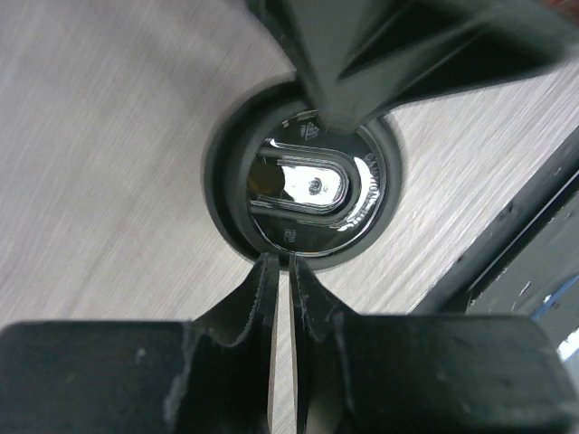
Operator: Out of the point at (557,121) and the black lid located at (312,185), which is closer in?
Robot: The black lid located at (312,185)
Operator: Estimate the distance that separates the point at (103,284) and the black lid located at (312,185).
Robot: 0.193 meters
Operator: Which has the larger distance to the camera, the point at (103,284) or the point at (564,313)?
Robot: The point at (564,313)
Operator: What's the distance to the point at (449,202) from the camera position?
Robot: 0.270 meters
